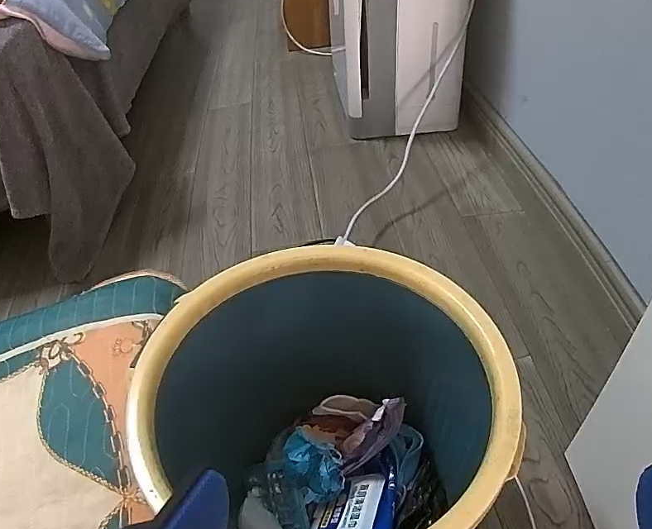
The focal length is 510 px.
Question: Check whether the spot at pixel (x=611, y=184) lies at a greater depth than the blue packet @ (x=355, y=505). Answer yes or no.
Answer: Yes

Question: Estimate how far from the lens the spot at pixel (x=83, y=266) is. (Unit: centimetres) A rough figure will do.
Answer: 84 centimetres

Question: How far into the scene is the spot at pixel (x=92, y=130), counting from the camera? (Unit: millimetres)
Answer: 825 millimetres

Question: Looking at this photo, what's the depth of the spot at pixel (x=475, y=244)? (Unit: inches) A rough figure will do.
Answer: 31 inches

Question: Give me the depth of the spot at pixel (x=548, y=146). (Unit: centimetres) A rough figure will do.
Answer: 78 centimetres

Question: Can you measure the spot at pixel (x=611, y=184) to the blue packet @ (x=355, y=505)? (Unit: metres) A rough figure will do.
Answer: 0.52 metres

